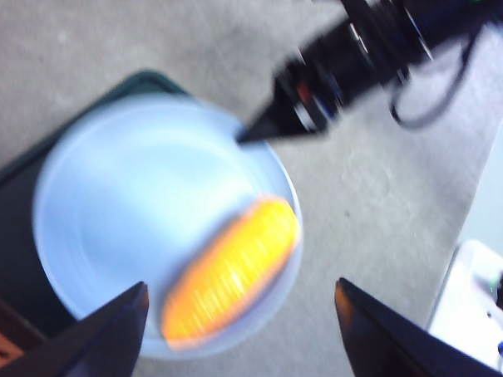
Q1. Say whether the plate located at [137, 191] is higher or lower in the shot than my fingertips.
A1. Higher

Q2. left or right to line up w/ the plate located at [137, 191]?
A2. left

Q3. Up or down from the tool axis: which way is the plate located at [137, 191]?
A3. down

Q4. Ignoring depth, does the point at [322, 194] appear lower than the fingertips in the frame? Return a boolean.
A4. False

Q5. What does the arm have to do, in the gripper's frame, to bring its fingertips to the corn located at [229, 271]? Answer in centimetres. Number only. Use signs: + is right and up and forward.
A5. [-1.2, -9.1, 16.2]

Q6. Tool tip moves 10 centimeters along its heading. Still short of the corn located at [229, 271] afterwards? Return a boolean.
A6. True

